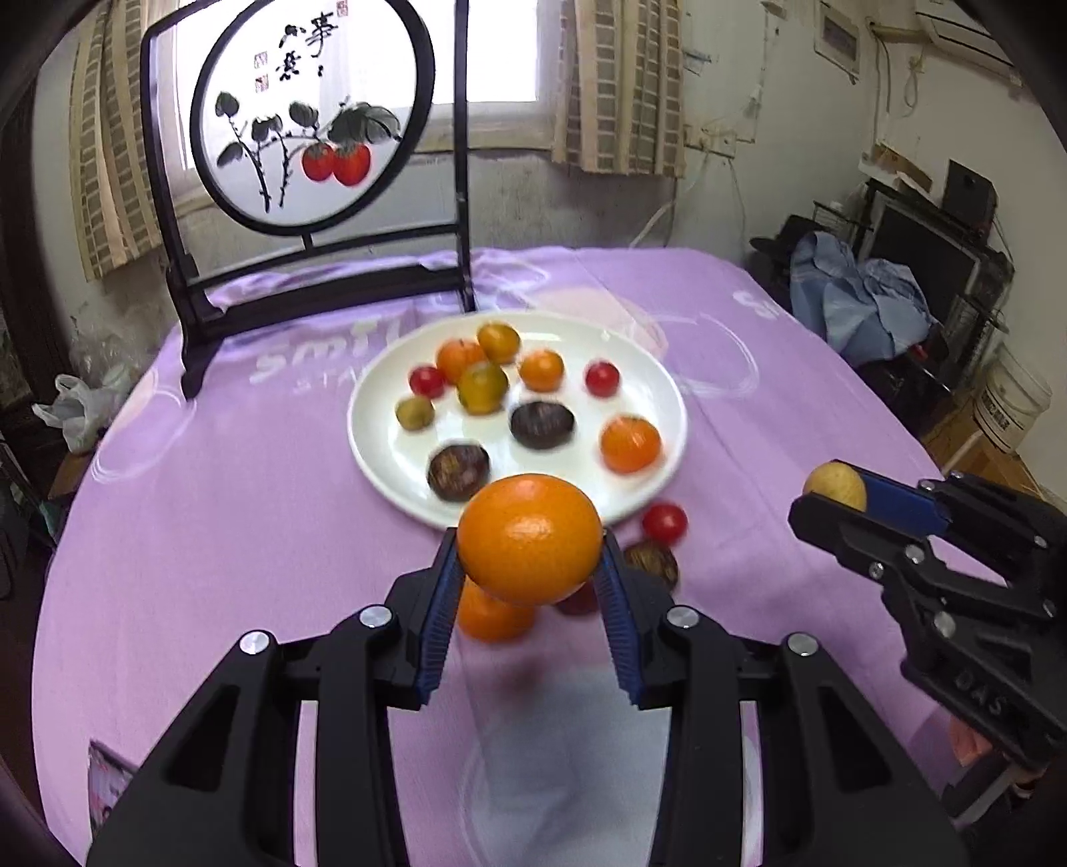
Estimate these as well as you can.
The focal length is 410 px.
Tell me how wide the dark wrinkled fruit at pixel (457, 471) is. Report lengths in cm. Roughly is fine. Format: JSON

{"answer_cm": 4}

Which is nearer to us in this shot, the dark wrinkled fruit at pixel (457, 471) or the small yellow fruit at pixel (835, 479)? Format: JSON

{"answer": "small yellow fruit"}

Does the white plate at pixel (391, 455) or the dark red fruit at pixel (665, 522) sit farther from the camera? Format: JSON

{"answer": "white plate"}

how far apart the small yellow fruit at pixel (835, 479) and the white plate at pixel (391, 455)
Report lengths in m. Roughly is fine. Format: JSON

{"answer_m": 0.27}

